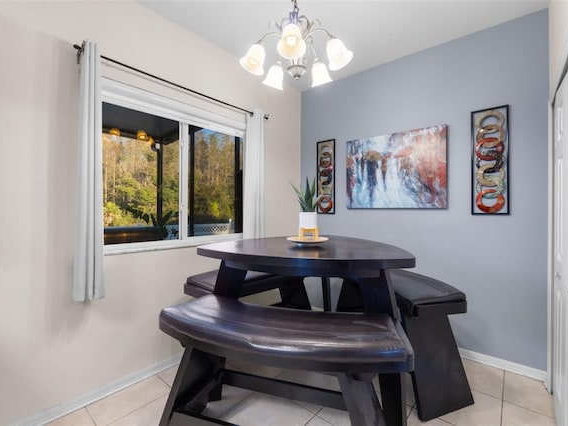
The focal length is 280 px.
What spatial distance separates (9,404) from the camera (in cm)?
154

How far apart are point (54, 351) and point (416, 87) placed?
3478 mm

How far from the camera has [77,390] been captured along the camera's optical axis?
1.78 m

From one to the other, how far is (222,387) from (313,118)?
9.66 feet

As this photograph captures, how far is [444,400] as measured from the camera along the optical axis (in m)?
1.67

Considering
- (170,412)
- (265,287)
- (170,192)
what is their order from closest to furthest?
1. (170,412)
2. (265,287)
3. (170,192)

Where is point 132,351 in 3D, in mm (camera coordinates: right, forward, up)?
(-1109, 2053, -1016)

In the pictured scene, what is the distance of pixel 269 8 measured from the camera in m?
2.10

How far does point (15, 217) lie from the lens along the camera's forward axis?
1569 mm

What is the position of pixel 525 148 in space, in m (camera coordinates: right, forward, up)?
(1.86, 2.07, 0.50)

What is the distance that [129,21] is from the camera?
2036 mm

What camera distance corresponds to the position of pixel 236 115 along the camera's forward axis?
278cm

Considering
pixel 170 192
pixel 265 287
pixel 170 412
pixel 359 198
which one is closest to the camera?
pixel 170 412

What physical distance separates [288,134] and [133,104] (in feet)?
5.80

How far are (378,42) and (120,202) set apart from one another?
8.44 feet

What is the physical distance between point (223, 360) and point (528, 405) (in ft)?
6.45

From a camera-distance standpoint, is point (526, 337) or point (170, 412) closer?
point (170, 412)

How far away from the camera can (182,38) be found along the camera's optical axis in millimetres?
2349

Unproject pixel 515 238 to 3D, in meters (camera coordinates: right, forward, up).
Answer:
(1.82, 2.12, -0.20)

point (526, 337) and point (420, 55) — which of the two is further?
point (420, 55)

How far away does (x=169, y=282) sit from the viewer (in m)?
2.28

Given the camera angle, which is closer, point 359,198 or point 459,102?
point 459,102

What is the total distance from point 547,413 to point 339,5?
3051 mm
